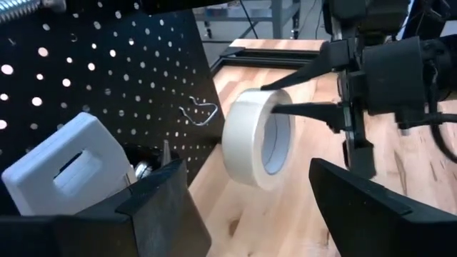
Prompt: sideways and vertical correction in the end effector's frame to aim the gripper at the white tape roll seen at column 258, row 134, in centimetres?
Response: 1.6 right, 2.3 down

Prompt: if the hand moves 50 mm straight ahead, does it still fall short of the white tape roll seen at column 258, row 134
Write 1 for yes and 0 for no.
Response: 1

